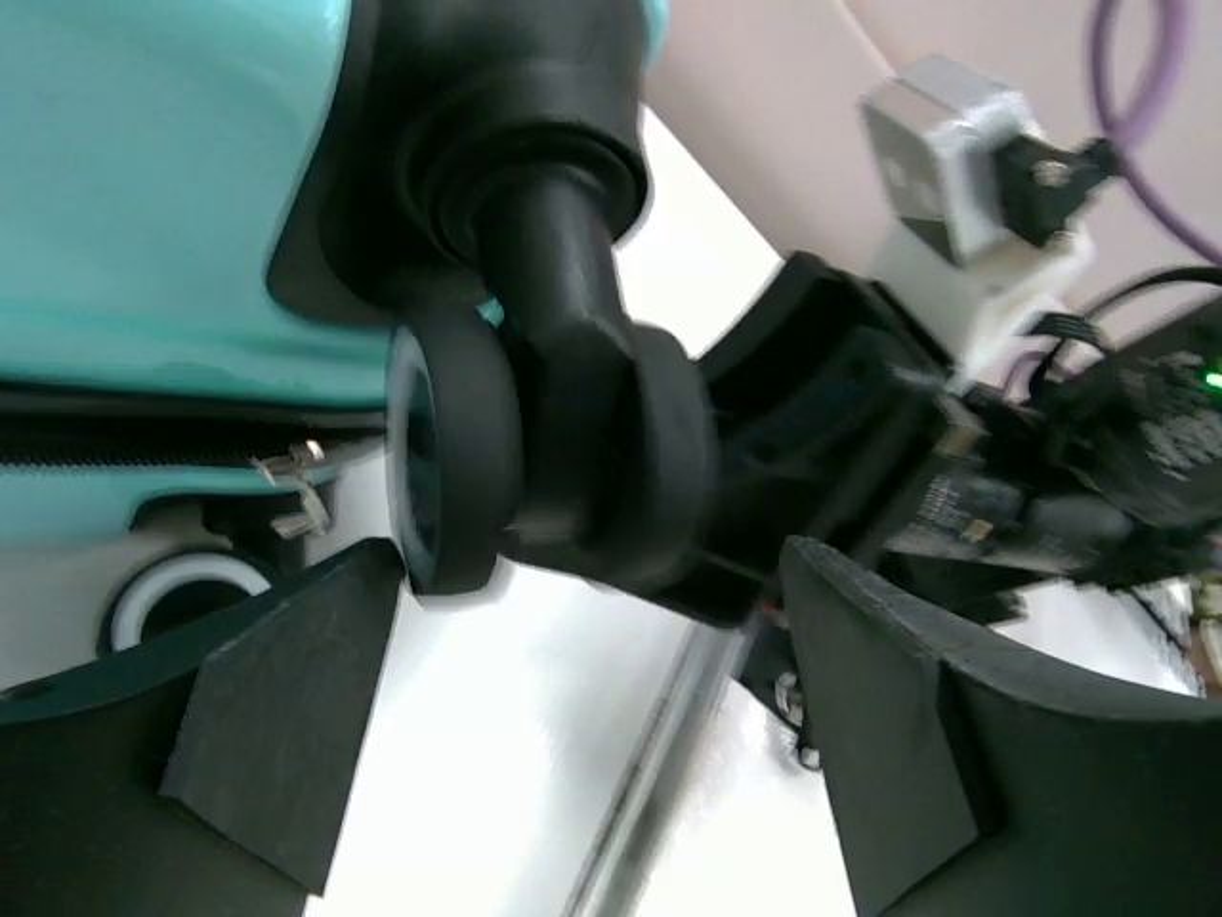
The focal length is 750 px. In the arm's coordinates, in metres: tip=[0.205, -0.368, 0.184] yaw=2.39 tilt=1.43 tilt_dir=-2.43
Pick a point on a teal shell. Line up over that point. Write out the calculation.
Teal shell: at (125, 304)
Spot straight below the gripper: (587, 550)
Gap right in the picture: about -0.089 m
Gap up in the picture: about 0.038 m
Picture right, in the arm's axes = (cos(yaw), sin(yaw)) = (cos(2.39), sin(2.39)) = (-0.731, 0.683)
Picture up, in the arm's axes = (-sin(yaw), cos(yaw)) = (-0.683, -0.731)
Move = gap right * picture right + gap up * picture up = -0.089 * (-0.731, 0.683) + 0.038 * (-0.683, -0.731) = (0.039, -0.089) m
Target = tip + move = (0.205, -0.368) + (0.039, -0.089) = (0.244, -0.457) m
Length of the move = sqrt(0.039^2 + (-0.089)^2) = 0.097 m
Lined up already (within 0.02 m)? 0.097 >= 0.02, so no
